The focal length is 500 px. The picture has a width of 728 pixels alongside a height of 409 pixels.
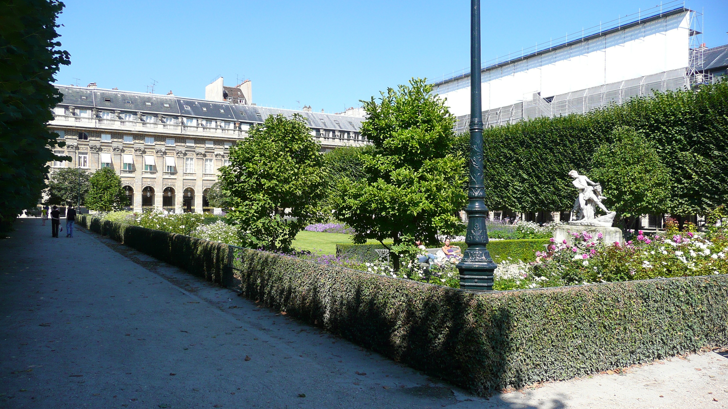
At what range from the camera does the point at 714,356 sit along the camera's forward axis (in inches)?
261

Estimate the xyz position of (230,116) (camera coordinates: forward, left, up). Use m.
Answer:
(67.38, 18.20, 11.93)

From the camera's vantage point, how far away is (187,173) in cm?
6619

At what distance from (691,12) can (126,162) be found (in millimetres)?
60336

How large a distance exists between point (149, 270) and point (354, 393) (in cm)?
1113

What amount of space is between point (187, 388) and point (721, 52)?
4391cm

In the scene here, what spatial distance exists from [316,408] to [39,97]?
706 cm

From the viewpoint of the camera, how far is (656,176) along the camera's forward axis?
19828mm

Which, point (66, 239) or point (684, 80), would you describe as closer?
point (66, 239)

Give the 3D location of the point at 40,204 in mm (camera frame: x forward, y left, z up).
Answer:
(53938, 35180, -12)

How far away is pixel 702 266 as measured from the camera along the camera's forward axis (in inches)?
307

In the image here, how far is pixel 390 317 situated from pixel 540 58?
142ft

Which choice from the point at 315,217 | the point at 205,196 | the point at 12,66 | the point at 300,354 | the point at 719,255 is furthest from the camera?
the point at 205,196

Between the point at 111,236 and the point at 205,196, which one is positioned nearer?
the point at 111,236

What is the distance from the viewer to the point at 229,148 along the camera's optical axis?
14.6m

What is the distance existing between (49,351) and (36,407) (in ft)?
6.58

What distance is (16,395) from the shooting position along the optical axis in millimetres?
4637

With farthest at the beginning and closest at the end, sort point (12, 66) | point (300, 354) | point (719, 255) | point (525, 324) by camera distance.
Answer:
point (719, 255) > point (300, 354) > point (525, 324) > point (12, 66)

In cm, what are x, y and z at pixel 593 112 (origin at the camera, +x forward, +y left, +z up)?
(2542, -1178, 474)

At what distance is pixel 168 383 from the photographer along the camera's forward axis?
5211 mm

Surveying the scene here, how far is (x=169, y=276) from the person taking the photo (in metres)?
13.6

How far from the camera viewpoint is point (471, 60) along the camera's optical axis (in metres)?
6.31

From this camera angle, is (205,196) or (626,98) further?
(205,196)
